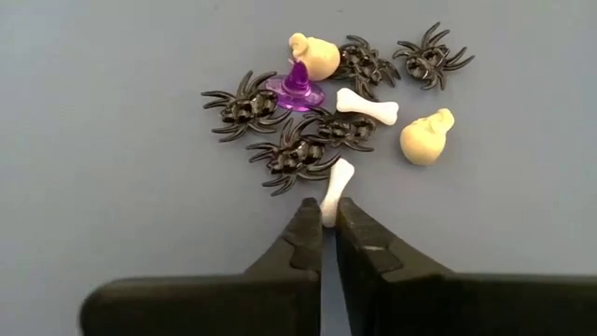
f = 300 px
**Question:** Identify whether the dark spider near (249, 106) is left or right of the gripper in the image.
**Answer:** left

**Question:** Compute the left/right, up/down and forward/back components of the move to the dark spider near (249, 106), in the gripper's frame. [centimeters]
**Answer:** left: 2.9; up: 3.7; forward: 2.0

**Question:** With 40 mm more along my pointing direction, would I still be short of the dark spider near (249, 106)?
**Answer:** No.

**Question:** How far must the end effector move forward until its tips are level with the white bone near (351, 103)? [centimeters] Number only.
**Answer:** 2.1

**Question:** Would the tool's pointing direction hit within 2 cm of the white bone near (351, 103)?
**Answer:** No.

